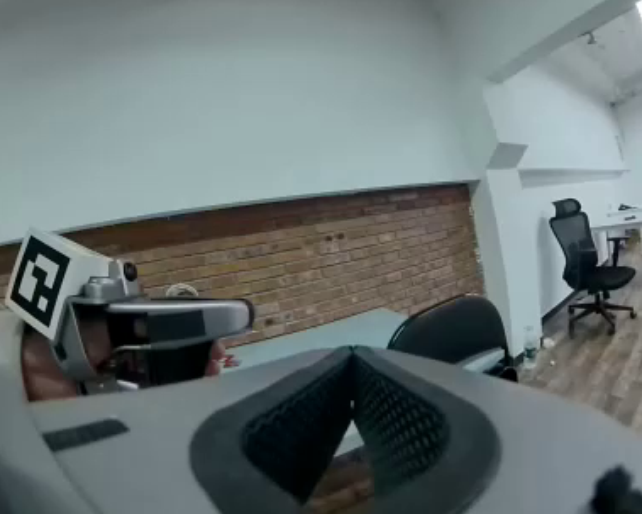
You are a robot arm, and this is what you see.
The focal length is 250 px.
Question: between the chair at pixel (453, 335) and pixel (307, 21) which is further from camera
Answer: pixel (307, 21)

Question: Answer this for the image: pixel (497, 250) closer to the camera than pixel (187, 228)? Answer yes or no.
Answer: no

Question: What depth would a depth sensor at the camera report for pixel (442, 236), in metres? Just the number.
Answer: 1.63

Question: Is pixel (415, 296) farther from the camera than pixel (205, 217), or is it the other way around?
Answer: pixel (415, 296)

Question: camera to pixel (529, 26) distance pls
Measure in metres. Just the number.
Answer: 0.90

